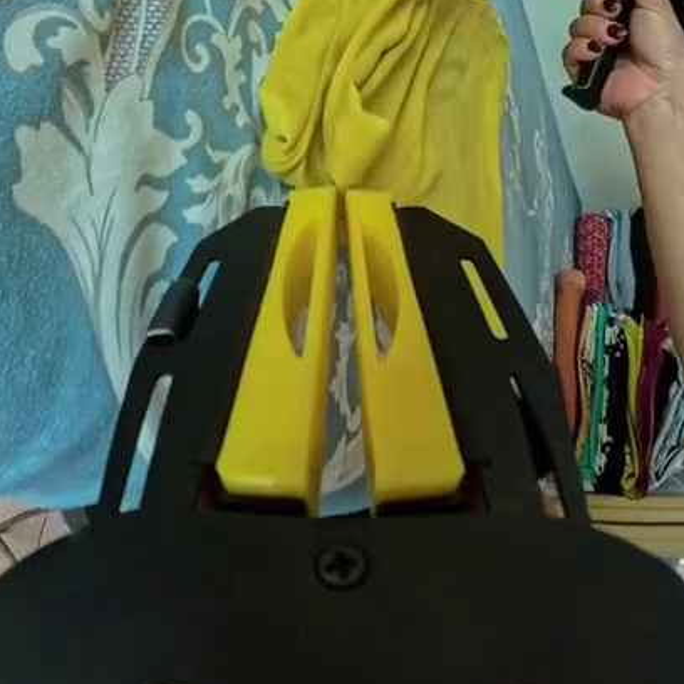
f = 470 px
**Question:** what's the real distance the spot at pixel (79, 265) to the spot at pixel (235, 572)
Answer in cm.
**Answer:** Around 14.2cm.

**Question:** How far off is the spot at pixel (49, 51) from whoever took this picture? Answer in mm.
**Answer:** Around 130mm.

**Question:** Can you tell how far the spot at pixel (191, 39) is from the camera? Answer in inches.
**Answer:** Around 7.5in.

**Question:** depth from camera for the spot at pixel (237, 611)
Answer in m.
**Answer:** Around 0.053m.

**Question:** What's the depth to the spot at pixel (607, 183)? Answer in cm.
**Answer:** Around 171.0cm.

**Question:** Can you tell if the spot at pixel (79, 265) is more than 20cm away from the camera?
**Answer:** Nope.

